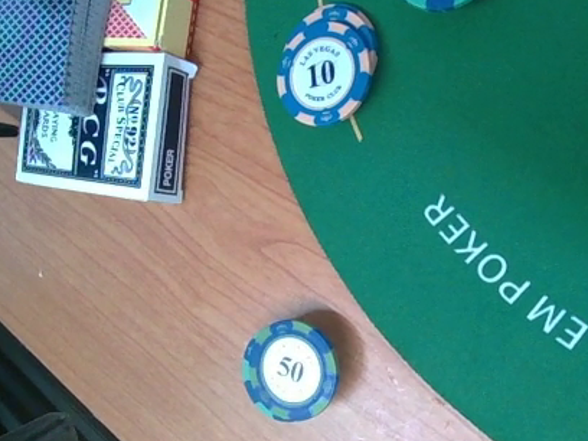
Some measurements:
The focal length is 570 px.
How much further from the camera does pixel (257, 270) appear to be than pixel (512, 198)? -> Approximately 5.4 centimeters.
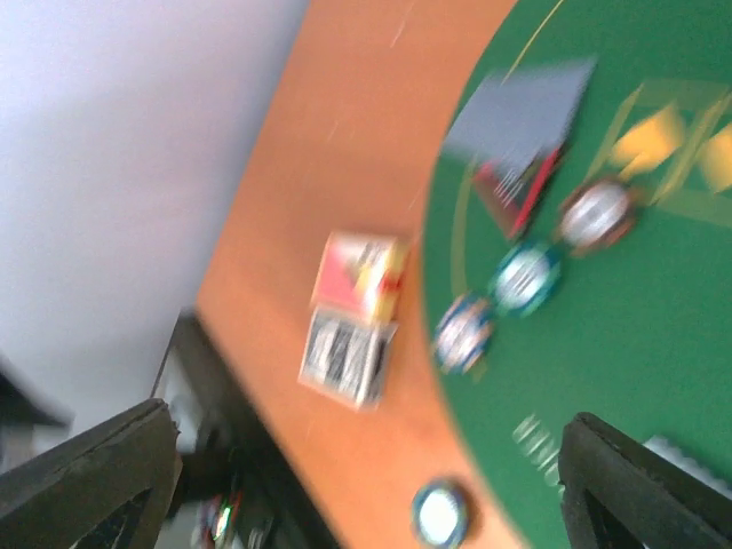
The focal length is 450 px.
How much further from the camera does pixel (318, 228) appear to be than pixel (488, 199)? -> Approximately 15.6 centimeters.
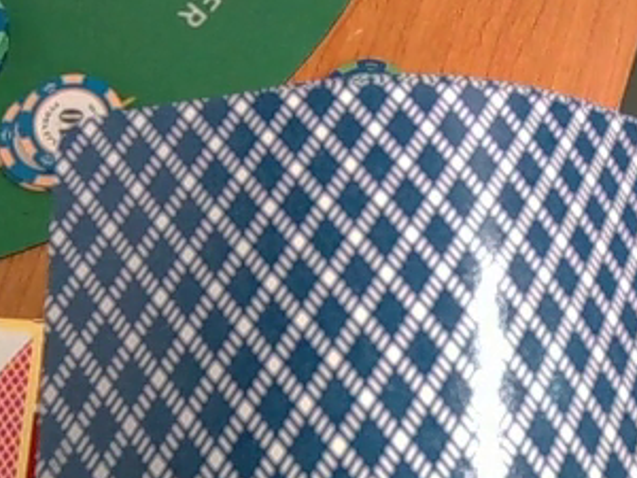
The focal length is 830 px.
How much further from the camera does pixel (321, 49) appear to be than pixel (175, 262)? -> Approximately 28.2 centimeters.
